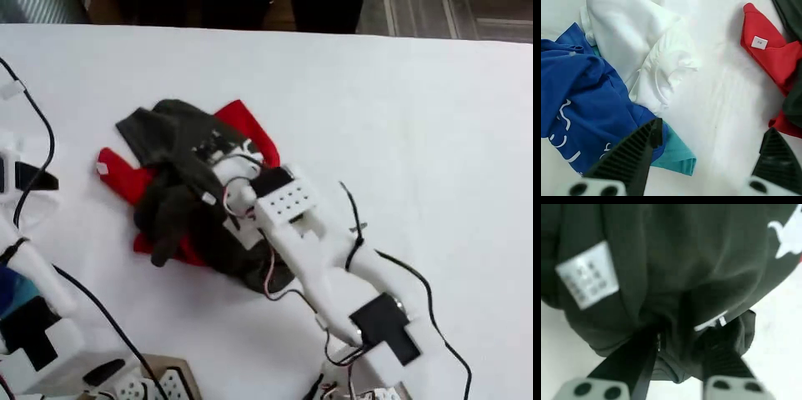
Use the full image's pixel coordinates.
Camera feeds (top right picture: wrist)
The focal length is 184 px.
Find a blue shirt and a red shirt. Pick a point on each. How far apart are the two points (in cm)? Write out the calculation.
Blue shirt: pixel (586, 93), depth ≈ 19.9 cm
Red shirt: pixel (774, 53), depth ≈ 21.3 cm
Offset in the image plane ≈ 21.5 cm
Depth offset = 21.3 - 19.9 = 1.4 cm
Straight-line distance = sqrt(offset in the image plane^2 + depth offset^2) = sqrt(21.5^2 + 1.4^2) = 21.5 cm
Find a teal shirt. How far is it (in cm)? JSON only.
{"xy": [678, 155], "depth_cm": 26.1}
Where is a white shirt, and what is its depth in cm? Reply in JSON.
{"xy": [643, 41], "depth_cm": 22.6}
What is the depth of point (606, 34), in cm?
23.2
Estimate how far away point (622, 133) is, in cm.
20.2
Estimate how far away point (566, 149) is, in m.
0.21
